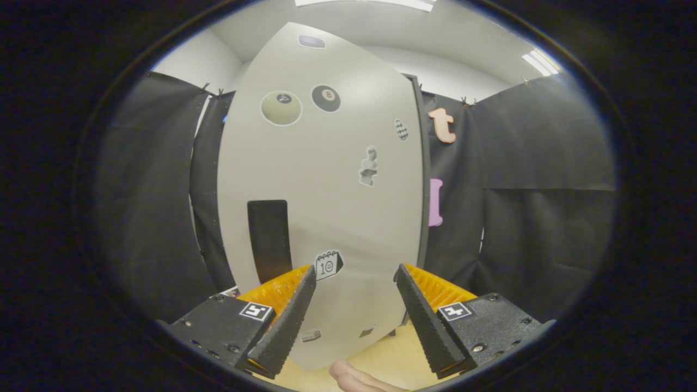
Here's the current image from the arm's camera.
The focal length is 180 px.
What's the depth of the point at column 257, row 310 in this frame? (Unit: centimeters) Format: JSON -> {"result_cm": 6.7}
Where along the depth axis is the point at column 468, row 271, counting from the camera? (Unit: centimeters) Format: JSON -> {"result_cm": 104.1}
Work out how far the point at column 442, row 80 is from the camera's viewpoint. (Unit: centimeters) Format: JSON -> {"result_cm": 97.7}
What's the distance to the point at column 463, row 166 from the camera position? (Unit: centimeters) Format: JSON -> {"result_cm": 101.0}
